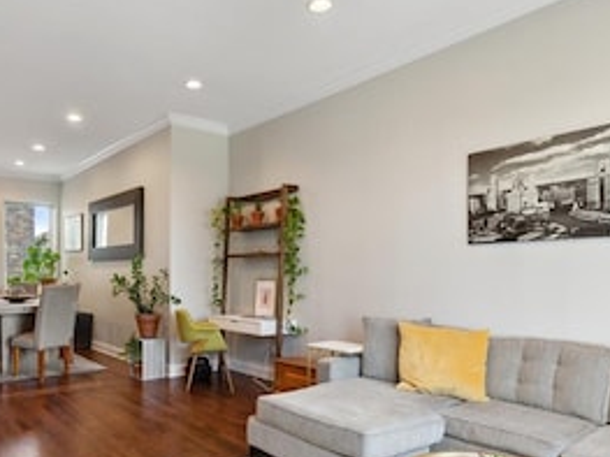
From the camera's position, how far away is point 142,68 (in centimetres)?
405

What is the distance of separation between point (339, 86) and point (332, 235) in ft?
4.31

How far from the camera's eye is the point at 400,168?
417 centimetres

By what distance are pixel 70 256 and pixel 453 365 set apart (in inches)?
248

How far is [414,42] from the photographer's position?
4.04 m

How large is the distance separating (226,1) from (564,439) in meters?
3.09

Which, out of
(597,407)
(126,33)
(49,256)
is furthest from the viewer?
(49,256)

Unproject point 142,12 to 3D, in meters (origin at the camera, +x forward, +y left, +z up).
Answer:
(3.23, 1.13, 1.39)

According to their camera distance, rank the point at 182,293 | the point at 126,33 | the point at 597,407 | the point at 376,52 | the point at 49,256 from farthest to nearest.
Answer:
the point at 49,256 > the point at 182,293 > the point at 376,52 > the point at 126,33 > the point at 597,407

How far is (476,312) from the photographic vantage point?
3.63 meters

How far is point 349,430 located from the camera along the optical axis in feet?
7.97

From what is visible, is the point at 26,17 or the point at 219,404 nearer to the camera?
the point at 26,17

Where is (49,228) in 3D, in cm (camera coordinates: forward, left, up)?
(761, 441, -3)

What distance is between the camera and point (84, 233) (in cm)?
687

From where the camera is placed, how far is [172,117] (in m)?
5.19

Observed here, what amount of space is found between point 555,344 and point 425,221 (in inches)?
48.5

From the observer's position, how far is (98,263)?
654 centimetres

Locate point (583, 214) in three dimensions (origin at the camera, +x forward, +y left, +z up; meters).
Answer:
(3.28, -1.53, 0.03)

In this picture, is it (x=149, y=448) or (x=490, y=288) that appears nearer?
(x=149, y=448)

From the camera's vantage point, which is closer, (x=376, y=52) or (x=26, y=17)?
(x=26, y=17)

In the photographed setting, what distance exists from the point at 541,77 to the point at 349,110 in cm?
151

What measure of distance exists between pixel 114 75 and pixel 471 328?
347 centimetres

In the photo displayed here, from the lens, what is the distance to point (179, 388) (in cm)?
465
